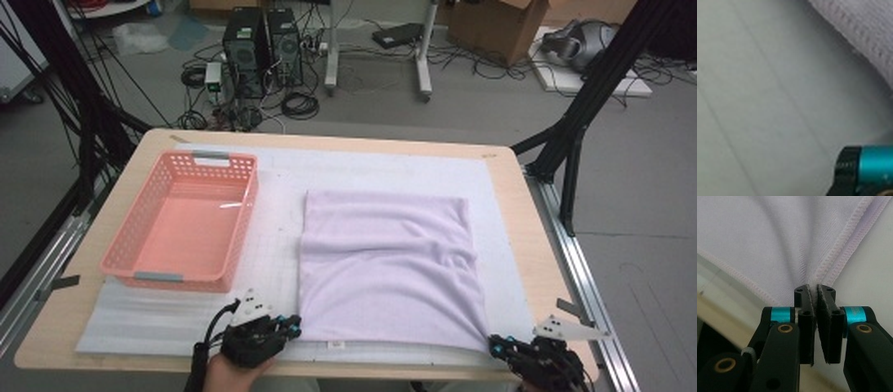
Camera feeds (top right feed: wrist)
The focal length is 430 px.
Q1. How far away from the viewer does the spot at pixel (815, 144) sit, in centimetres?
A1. The z-distance from the camera to the spot at pixel (815, 144) is 12.1 centimetres.

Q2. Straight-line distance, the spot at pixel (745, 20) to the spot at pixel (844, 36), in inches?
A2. The distance separating the spot at pixel (745, 20) and the spot at pixel (844, 36) is roughly 1.3 inches.

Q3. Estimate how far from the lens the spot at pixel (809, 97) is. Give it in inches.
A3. The distance from the camera to the spot at pixel (809, 97) is 5.1 inches.

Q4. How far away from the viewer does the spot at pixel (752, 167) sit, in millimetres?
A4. The distance from the camera to the spot at pixel (752, 167) is 117 millimetres.

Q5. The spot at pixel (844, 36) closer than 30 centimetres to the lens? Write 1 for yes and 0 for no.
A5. 1

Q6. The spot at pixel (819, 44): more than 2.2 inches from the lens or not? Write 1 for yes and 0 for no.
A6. 1

